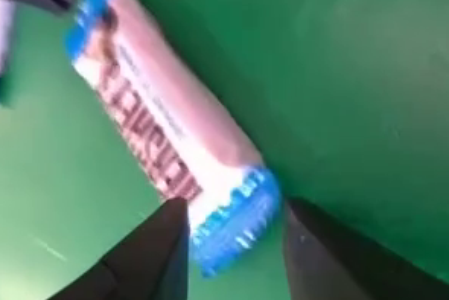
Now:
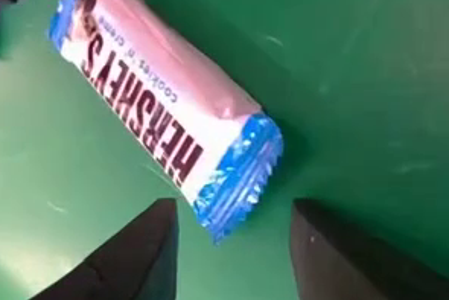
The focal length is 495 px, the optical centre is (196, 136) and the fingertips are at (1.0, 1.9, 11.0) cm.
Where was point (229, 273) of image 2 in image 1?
out of view
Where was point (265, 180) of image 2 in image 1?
[259, 230]
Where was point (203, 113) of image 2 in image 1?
[208, 156]
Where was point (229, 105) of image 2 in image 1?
[232, 152]
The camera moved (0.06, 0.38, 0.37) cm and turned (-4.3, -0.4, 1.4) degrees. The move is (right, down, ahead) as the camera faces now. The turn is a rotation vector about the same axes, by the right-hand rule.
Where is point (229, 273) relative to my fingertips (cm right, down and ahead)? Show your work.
Same point in image 1: out of view, so can't triangulate
Depth by eye ≈ 11.4 cm
Right of the camera = (x - centre x) · depth / focal length = (229 - 196) · 11.4 / 495 = 0.8 cm
Down from the camera = (y - centre y) · depth / focal length = (273 - 136) · 11.4 / 495 = 3.2 cm
From the fingertips = (right, down, depth) - fingertips = (0.8, 3.2, 11.4) - (1.0, 1.9, 11.0) = (-0.2, 1.3, 0.4) cm
Between the fingers? maybe
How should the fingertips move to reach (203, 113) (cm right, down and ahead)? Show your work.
Same point in image 1: (208, 156)
Lens distortion: small
Corrected for the turn = (208, 156) rotated by (4.3, 0.4, -1.4) degrees = (211, 118)
Disparity in x = 211 - 203 = 8 px, too small to triangulate
Depth by eye ≈ 10.8 cm
Right of the camera = (x - centre x) · depth / focal length = (203 - 196) · 10.8 / 495 = 0.2 cm
Down from the camera = (y - centre y) · depth / focal length = (113 - 136) · 10.8 / 495 = -0.5 cm
From the fingertips = (right, down, depth) - fingertips = (0.2, -0.5, 10.8) - (1.0, 1.9, 11.0) = (-0.8, -2.4, -0.2) cm
Between the fingers? no
